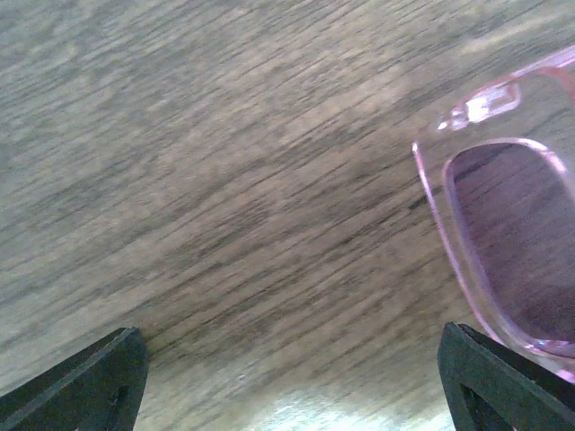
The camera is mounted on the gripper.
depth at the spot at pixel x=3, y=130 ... 9.3 cm
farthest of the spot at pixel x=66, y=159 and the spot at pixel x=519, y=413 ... the spot at pixel x=66, y=159
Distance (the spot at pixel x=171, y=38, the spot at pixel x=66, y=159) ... 4.3 cm
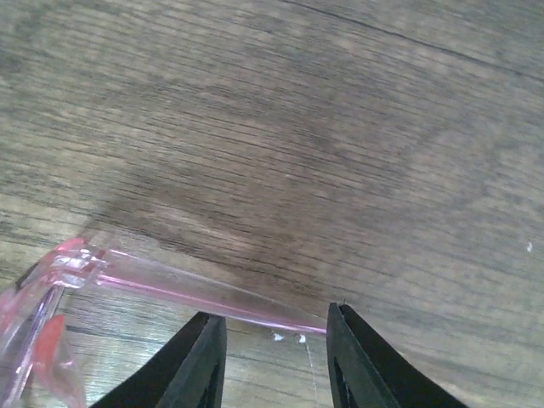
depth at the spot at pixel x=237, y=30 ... 9.7 cm
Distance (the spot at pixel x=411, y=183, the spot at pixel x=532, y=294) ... 5.9 cm
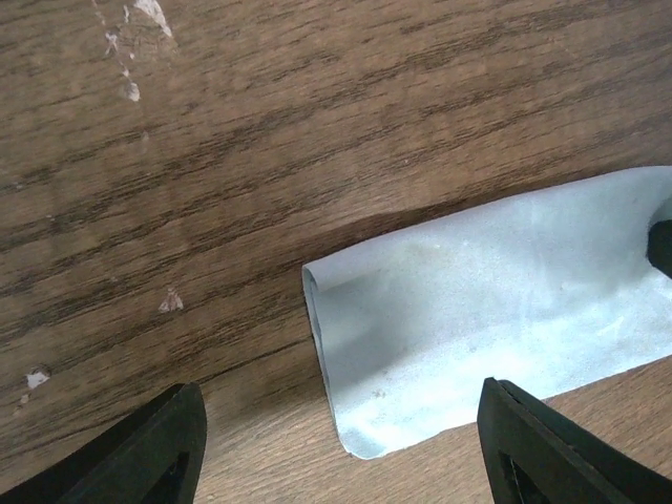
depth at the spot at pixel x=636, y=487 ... 5.2 cm
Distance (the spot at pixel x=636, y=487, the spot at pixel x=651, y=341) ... 11.9 cm
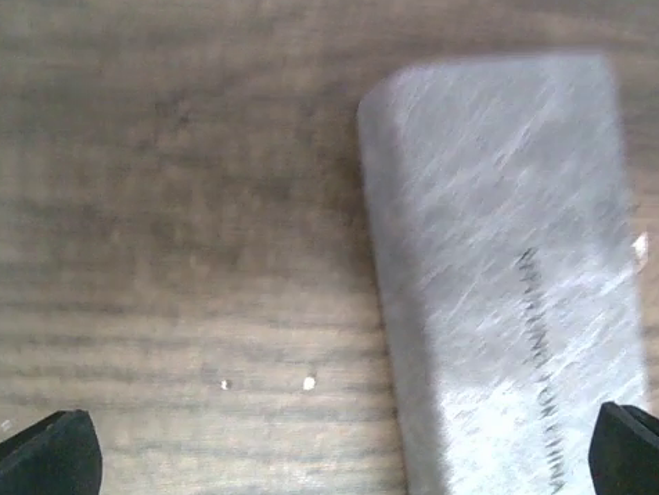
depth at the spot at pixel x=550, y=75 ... 13.7 cm
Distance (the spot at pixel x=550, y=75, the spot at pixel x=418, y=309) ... 6.9 cm
